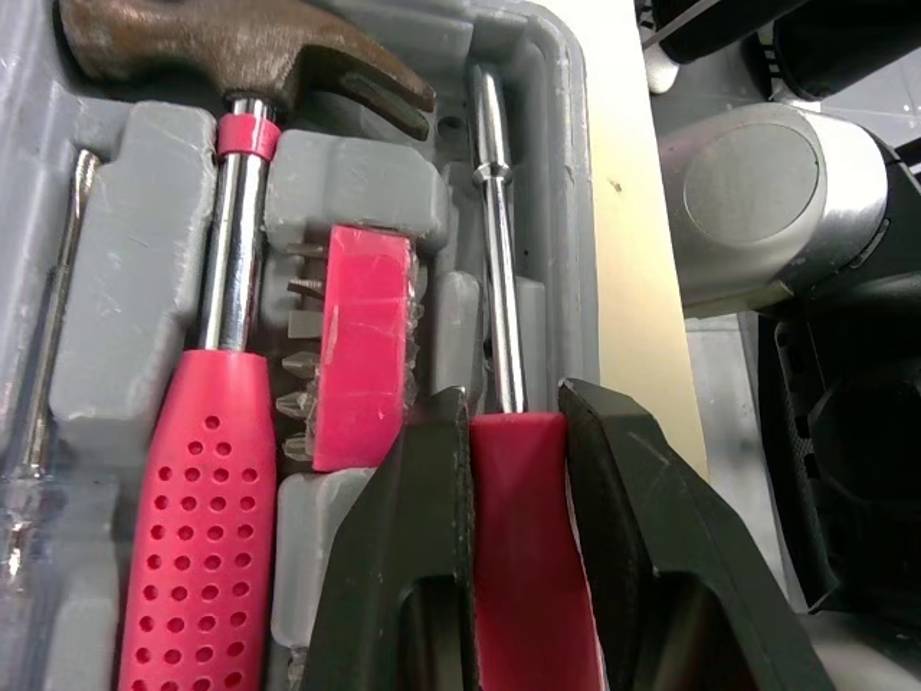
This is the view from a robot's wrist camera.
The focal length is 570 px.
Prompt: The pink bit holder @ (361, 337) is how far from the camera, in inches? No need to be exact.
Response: ~4 in

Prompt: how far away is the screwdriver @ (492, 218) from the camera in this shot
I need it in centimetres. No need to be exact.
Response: ~12 cm

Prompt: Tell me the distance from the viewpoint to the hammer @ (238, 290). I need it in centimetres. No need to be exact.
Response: ~10 cm

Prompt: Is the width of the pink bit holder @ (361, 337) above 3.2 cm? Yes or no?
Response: no

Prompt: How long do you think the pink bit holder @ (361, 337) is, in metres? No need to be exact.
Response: ~0.04 m

